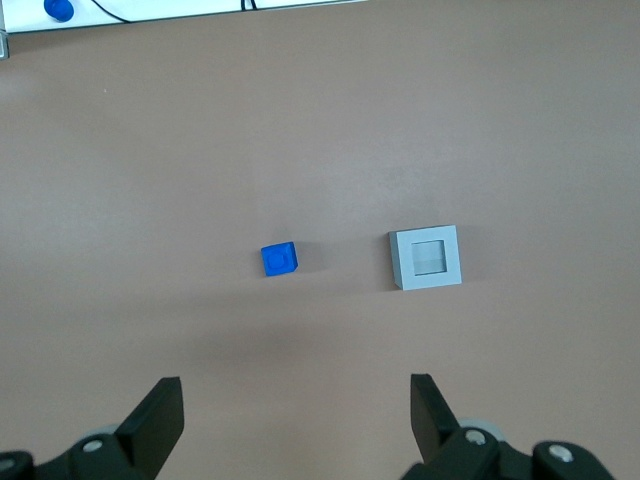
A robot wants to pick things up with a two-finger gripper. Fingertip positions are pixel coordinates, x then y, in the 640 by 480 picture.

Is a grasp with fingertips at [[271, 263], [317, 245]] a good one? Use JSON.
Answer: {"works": false, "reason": "finger_hits_object"}

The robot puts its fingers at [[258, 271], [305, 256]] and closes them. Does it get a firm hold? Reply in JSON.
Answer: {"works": true}

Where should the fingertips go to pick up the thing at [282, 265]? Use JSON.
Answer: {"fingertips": [[260, 262], [300, 254]]}

